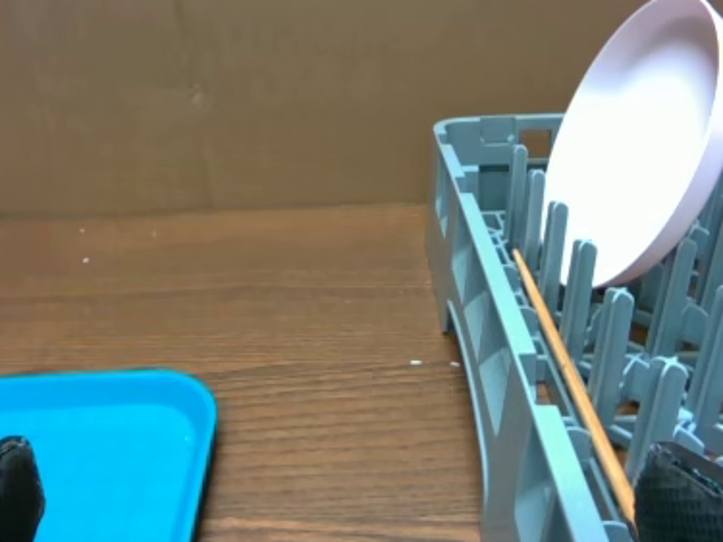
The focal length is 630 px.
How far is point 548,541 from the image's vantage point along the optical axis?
0.670 ft

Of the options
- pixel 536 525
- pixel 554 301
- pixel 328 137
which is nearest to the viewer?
pixel 536 525

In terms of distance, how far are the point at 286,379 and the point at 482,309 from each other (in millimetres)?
142

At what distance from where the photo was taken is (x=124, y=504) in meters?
0.311

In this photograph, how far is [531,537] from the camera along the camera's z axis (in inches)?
8.71

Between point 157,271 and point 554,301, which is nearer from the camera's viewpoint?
point 554,301

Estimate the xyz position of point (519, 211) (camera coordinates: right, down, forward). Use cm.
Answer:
(12.6, -4.8, 50.2)

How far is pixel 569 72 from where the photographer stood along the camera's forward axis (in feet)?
1.868

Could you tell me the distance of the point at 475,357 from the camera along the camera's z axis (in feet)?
1.047

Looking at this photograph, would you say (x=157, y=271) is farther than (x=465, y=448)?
Yes

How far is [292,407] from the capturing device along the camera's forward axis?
1.219 feet

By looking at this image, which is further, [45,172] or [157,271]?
[45,172]

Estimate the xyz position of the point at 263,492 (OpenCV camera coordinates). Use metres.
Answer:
(-0.050, 0.112, 0.318)

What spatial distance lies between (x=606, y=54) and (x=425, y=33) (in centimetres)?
17.9

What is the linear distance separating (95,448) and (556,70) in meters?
0.484

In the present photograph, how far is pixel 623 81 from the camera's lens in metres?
0.418

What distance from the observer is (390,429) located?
0.355 meters

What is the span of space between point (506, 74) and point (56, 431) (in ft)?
1.516

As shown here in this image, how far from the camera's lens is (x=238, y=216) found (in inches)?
24.26

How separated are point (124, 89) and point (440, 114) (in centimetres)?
29.5

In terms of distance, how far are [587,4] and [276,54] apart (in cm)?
27.6

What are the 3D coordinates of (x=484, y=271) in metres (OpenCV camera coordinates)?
(0.058, 0.000, 0.297)

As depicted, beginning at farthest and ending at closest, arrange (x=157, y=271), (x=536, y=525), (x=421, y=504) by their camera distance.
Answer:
(x=157, y=271) → (x=421, y=504) → (x=536, y=525)
